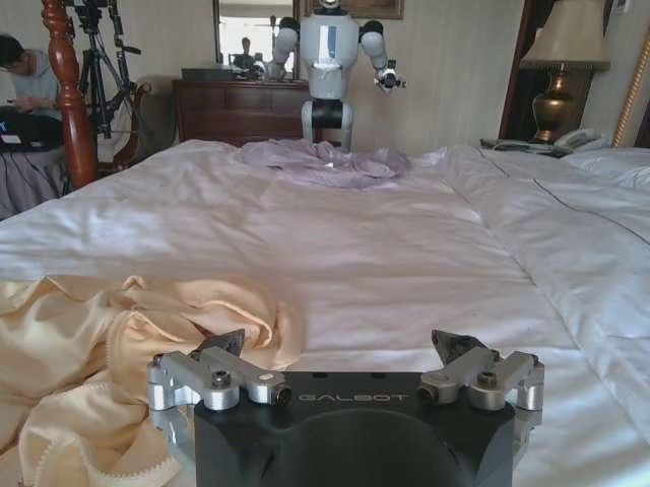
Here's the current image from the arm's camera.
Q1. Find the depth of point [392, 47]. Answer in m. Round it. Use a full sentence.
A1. From where the picture was taken, point [392, 47] is about 3.3 meters away.

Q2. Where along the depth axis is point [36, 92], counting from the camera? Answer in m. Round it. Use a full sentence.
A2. The distance from the camera to point [36, 92] comes out to 2.8 meters.

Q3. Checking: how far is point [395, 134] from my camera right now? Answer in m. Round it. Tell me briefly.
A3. Point [395, 134] appears at a camera distance of 3.6 meters.

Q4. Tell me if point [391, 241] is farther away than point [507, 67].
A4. No

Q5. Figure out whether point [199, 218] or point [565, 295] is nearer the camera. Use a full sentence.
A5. Checking point [565, 295] against point [199, 218], the one with less depth is point [565, 295].

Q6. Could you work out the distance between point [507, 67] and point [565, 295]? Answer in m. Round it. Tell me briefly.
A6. The distance separating point [507, 67] and point [565, 295] is roughly 3.4 meters.

